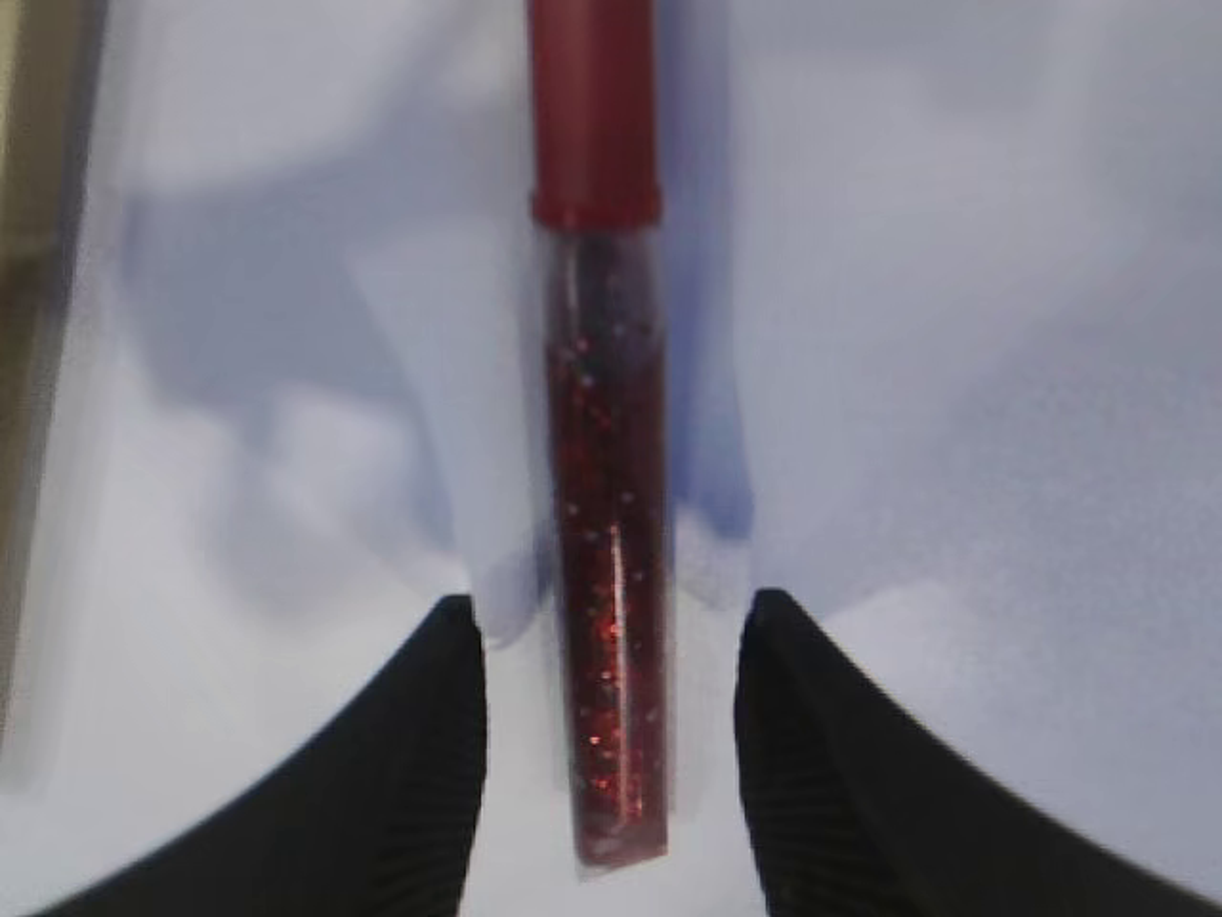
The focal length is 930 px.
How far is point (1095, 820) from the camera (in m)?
0.14
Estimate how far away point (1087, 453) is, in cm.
11.7
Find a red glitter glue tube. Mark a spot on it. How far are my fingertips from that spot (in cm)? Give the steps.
Where the fingertips would meet: pixel (606, 620), depth ≈ 12.1 cm
Red glitter glue tube: pixel (606, 480), depth ≈ 10.8 cm
Ahead = object depth − fingertip depth = 10.8 − 12.1 = -1.3 cm
Right of the fingertips ≈ 0.0 cm
Down from the fingertips ≈ -1.9 cm
Total distance = √(ahead² + right² + down²) = √((-1.3)² + 0.0² + (-1.9)²) = 2.3 cm
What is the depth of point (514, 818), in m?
0.15
